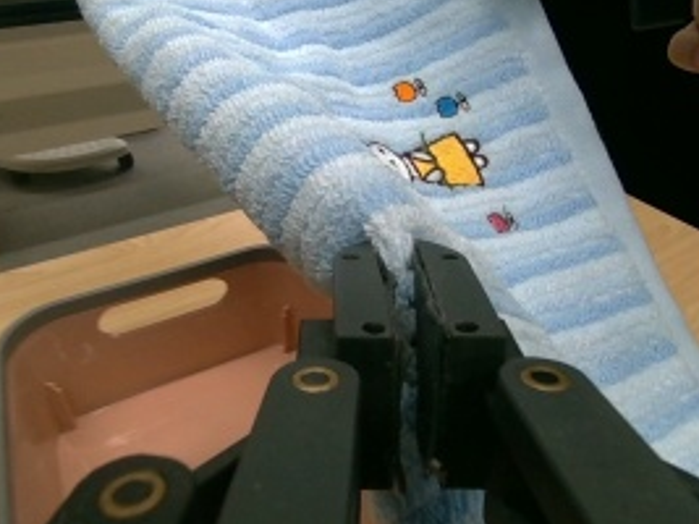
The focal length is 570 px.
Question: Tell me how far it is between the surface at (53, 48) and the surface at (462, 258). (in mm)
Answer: 1416

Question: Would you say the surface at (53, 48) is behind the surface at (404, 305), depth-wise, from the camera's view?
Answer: Yes

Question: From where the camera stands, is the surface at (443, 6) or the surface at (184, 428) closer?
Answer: surface at (443, 6)

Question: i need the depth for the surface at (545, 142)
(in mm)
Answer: 201

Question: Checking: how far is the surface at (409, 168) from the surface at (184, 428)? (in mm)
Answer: 256

